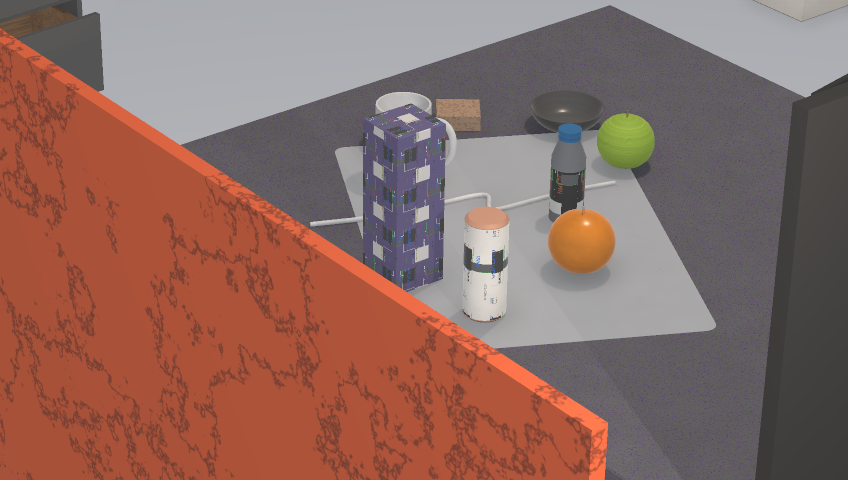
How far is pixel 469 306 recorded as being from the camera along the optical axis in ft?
9.366

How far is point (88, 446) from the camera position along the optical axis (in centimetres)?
301.9

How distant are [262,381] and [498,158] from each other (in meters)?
0.738

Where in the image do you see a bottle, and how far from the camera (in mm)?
(567, 172), 3039 mm

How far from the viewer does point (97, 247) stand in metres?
2.831

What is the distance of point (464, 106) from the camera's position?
3326mm

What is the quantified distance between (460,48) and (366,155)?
2.744 metres

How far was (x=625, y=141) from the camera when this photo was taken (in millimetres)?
3173

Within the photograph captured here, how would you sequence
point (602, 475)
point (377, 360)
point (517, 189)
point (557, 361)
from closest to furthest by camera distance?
1. point (602, 475)
2. point (377, 360)
3. point (557, 361)
4. point (517, 189)

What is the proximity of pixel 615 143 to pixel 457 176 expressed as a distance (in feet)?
0.707

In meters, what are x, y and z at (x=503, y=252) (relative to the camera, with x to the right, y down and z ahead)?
(0.094, 0.015, 2.821)

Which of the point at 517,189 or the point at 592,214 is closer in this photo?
the point at 592,214

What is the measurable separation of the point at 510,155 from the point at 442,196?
37.4 cm

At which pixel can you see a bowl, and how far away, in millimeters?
[566, 109], 3356 millimeters

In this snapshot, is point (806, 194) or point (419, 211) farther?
point (419, 211)

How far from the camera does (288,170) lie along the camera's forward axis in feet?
10.502

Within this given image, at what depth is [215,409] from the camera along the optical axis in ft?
8.915

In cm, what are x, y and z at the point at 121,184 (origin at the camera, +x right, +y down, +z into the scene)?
(-34.7, -6.4, 273.5)

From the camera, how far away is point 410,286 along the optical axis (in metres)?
2.921
